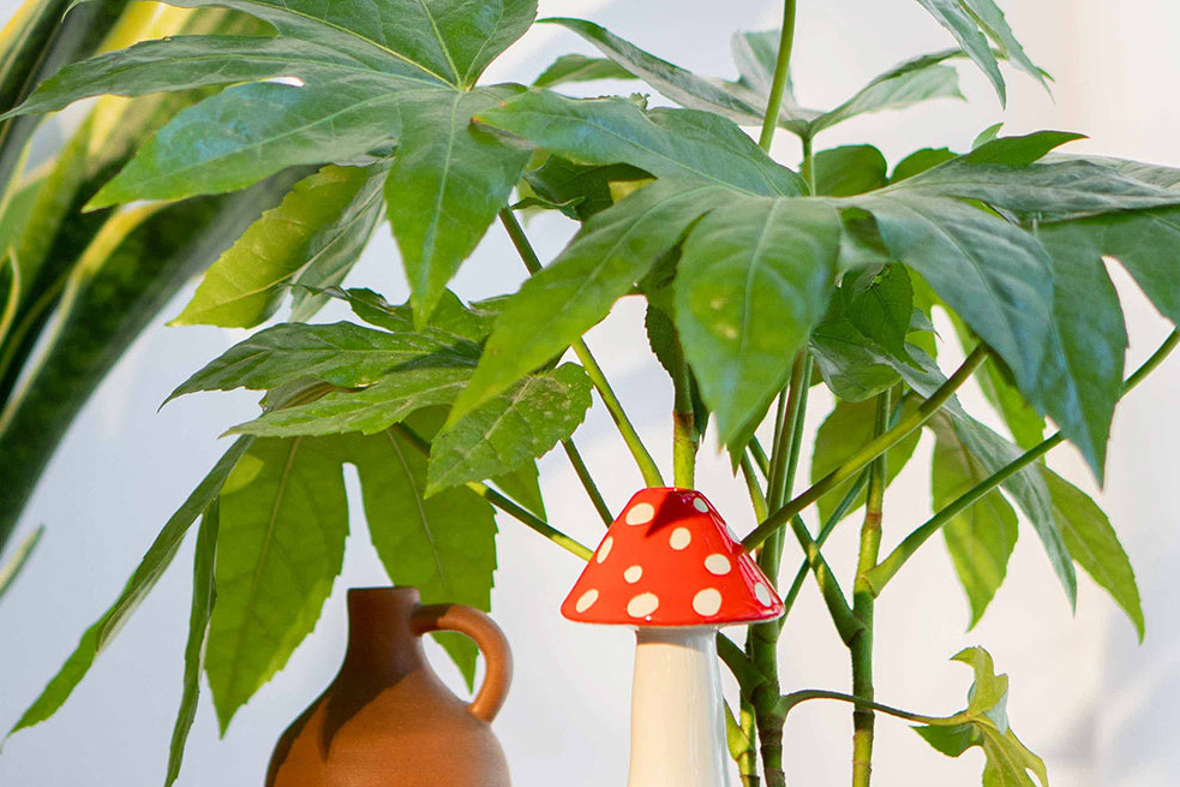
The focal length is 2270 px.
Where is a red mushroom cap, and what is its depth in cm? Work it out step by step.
Position in the image: (671, 568)
Opposite edges: (585, 566), (761, 572)
Size in pixels = sqrt((761 - 585)^2 + (572 - 566)^2) = 176 px
Real size: about 4.8 cm
Depth = focal length * real size / size in pixels = 2270 * 4.8 / 176 = 61.9 cm
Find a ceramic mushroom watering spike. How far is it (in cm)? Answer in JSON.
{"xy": [674, 672], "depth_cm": 64.5}
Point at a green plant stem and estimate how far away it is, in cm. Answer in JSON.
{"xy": [866, 650], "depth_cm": 67.2}
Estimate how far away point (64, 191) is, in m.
0.93
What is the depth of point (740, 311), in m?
0.50
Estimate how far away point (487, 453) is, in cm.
61.6
